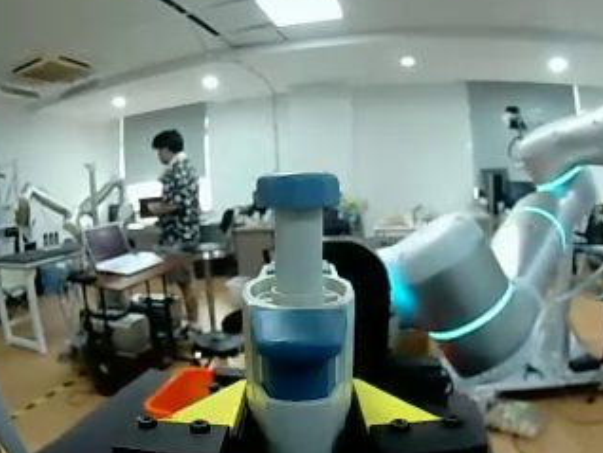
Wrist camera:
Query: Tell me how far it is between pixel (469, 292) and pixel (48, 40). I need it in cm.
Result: They're about 380 cm apart.
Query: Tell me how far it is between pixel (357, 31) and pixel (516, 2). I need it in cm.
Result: They're about 155 cm apart.
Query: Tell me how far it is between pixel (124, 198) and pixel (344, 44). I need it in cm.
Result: They're about 252 cm apart.
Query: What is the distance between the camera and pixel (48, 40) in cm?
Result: Its depth is about 276 cm.
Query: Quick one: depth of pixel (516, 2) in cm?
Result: Somewhere near 260 cm.
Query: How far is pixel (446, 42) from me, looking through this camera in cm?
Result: 348 cm from the camera.
